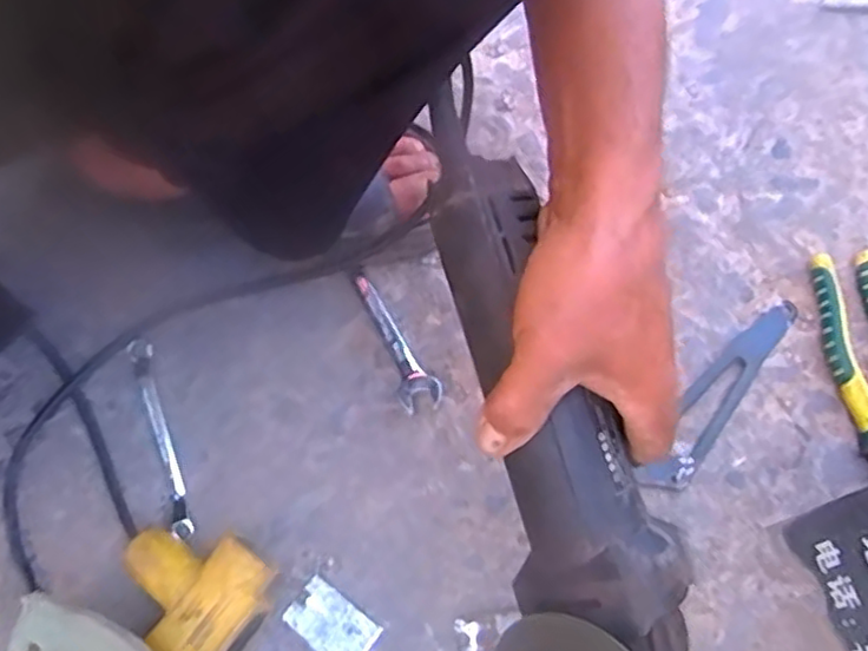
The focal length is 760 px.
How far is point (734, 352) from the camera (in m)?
0.514
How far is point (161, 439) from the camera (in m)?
0.489
